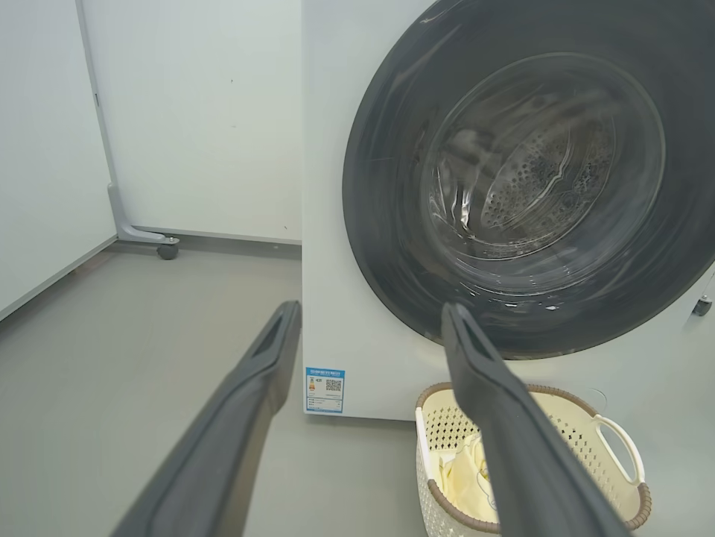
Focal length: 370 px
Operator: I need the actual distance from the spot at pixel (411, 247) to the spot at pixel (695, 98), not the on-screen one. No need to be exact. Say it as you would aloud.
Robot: fourteen inches
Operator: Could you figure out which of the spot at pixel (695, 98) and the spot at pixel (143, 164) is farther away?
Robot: the spot at pixel (143, 164)
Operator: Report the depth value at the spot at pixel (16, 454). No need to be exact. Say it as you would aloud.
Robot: twenty-three inches
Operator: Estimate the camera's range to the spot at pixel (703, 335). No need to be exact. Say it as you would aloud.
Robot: thirty-eight inches
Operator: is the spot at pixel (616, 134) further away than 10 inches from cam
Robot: yes
